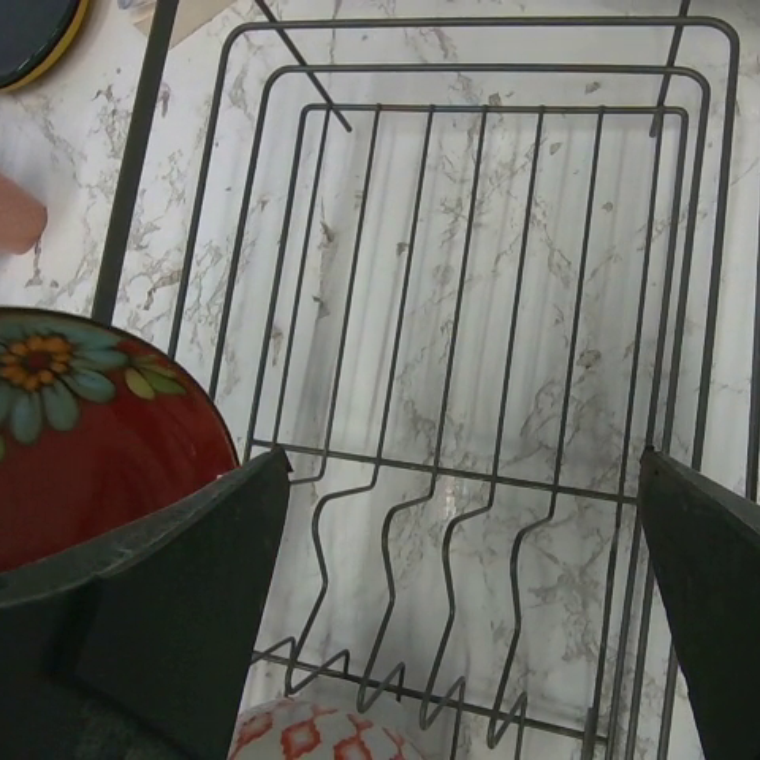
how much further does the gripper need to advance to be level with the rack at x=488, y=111 About 27.0 cm
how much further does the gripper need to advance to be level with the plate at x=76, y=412 About 3.8 cm
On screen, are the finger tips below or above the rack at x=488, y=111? Below
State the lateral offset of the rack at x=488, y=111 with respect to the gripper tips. Right: 1.5 cm
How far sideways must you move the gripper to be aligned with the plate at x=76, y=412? Left: 12.1 cm
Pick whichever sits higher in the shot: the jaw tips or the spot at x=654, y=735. The jaw tips
